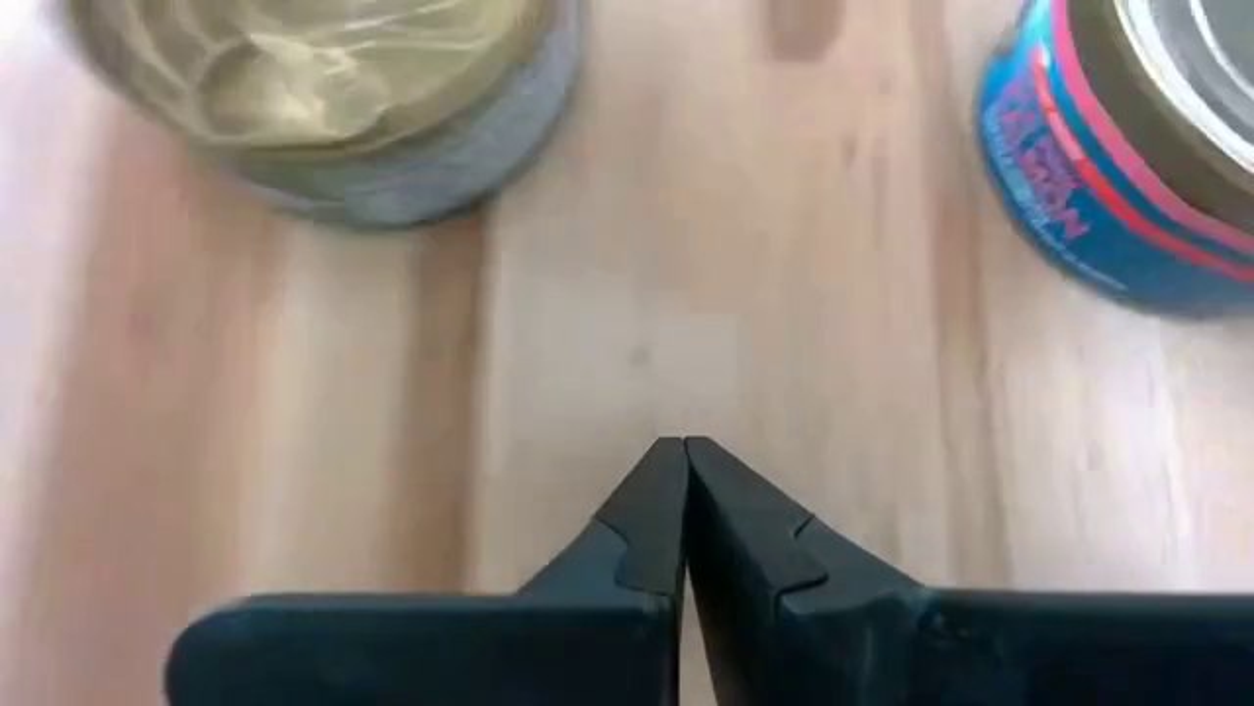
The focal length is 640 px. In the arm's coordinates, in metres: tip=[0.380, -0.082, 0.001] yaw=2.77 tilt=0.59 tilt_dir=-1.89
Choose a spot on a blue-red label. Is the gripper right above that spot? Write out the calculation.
Blue-red label: at (1121, 232)
Spot straight below the gripper: (687, 472)
Gap right in the image ≈ 0.073 m
Gap up in the image ≈ 0.037 m
Image right, in the arm's axes = (cos(yaw), sin(yaw)) = (cos(2.77), sin(2.77)) = (-0.932, 0.363)
Image up, in the arm's axes = (-sin(yaw), cos(yaw)) = (-0.363, -0.932)
Move = gap right × image right + gap up × image up = 0.073 × (-0.932, 0.363) + 0.037 × (-0.363, -0.932) = (-0.081, -0.008) m
Target = tip + move = (0.380, -0.082) + (-0.081, -0.008) = (0.299, -0.090) m
Length of the move = √((-0.081)² + (-0.008)²) = 0.081 m
Lined up (within 0.02 m)? 0.081 ≥ 0.02, so no
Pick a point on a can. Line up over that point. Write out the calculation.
Can: at (1117, 91)
Spot straight below the gripper: (687, 472)
Gap right in the image ≈ 0.063 m
Gap up in the image ≈ 0.051 m
Image right, in the arm's axes = (cos(yaw), sin(yaw)) = (cos(2.77), sin(2.77)) = (-0.932, 0.363)
Image up, in the arm's axes = (-sin(yaw), cos(yaw)) = (-0.363, -0.932)
Move = gap right × image right + gap up × image up = 0.063 × (-0.932, 0.363) + 0.051 × (-0.363, -0.932) = (-0.077, -0.025) m
Target = tip + move = (0.380, -0.082) + (-0.077, -0.025) = (0.303, -0.107) m
Length of the move = √((-0.077)² + (-0.025)²) = 0.081 m
Lined up before the move (within 0.02 m)? 0.081 ≥ 0.02, so no
